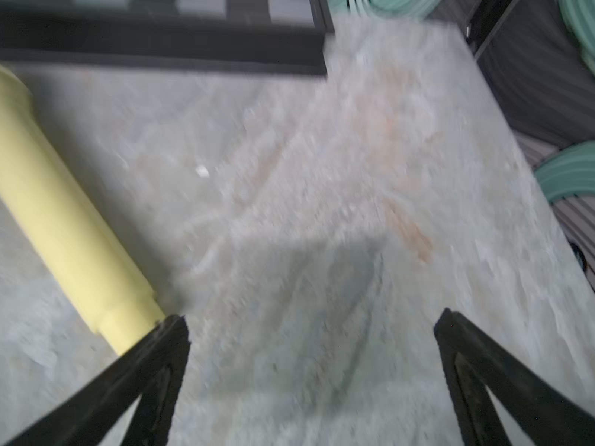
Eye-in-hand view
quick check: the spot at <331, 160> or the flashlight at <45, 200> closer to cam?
The flashlight at <45, 200>.
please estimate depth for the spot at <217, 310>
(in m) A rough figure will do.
0.16 meters.
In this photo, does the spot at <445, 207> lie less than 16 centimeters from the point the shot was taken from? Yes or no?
No.
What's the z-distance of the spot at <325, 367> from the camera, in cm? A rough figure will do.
16 centimeters.
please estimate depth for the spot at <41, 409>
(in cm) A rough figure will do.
13 centimeters.
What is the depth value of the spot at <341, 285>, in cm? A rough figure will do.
19 centimeters.
